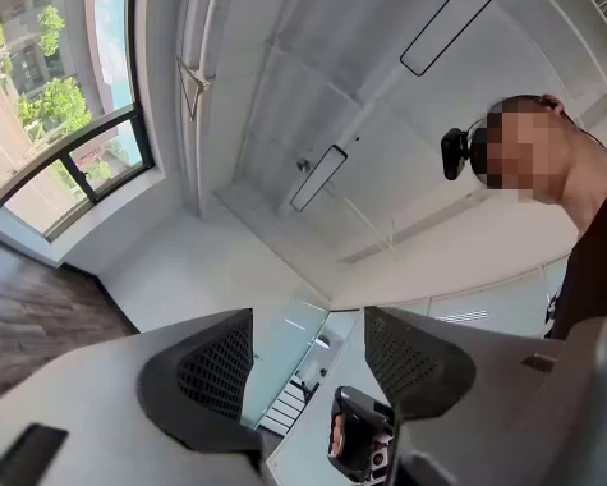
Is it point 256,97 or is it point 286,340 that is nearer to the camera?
point 256,97

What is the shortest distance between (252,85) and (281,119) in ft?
1.856

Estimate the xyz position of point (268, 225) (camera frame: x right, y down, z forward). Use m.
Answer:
(-0.615, -0.302, 3.404)

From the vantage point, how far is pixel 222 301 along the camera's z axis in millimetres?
2675

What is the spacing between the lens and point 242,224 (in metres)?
3.179

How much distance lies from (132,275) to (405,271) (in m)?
3.682

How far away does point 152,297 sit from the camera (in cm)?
228.1

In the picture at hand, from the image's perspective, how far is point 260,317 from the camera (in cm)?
280.5

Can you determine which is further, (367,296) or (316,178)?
(367,296)

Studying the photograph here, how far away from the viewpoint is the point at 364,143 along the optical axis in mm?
1945

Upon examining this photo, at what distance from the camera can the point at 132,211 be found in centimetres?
185.5

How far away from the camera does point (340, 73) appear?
4.699 feet

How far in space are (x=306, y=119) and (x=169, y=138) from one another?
1523 mm

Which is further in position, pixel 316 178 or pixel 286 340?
pixel 286 340

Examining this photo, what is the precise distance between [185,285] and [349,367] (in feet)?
7.701

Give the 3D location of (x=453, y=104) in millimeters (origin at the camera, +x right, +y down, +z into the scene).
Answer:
(1345, -1199, 1187)

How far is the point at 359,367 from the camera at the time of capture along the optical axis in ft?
6.107

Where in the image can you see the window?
[41, 69]
